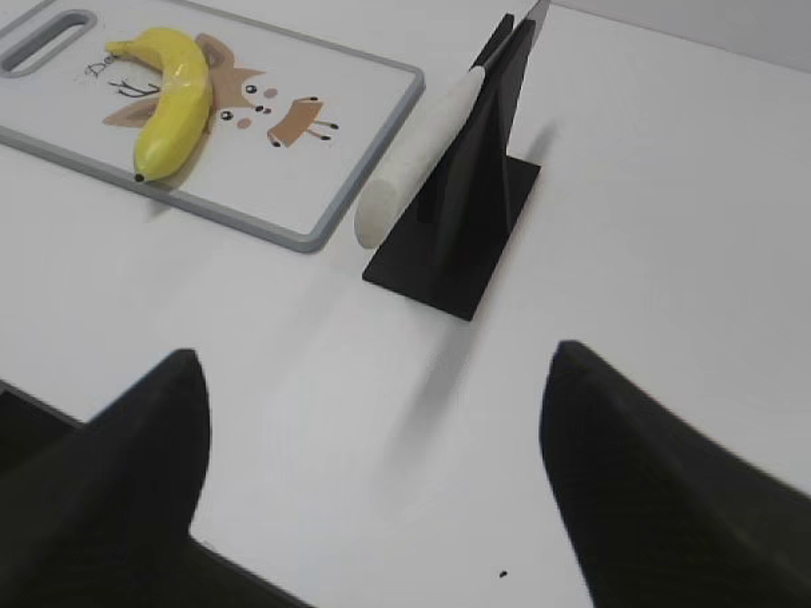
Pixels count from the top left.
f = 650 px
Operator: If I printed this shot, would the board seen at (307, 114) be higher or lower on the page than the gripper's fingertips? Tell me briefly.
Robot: In the shot, the board seen at (307, 114) appears higher than the gripper's fingertips.
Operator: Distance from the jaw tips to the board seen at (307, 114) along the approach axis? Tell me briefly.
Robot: The gripper's remaining advance to be level with the board seen at (307, 114) is 0.428 meters.
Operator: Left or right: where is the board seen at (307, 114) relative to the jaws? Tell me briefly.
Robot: Horizontally, the board seen at (307, 114) is offset from the gripper to the left.
